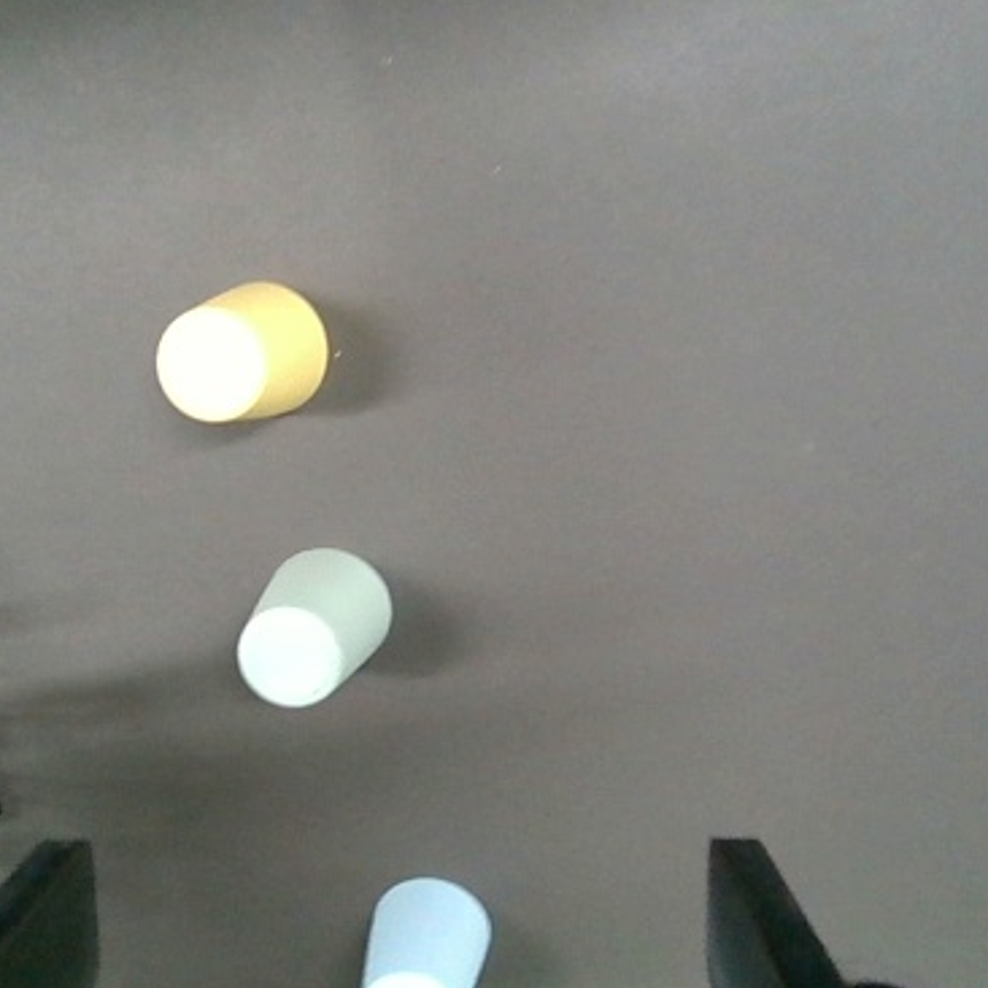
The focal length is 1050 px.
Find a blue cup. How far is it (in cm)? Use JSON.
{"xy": [422, 965], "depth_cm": 59.9}
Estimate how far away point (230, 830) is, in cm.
67.8
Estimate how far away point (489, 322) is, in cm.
57.7
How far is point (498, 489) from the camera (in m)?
0.60
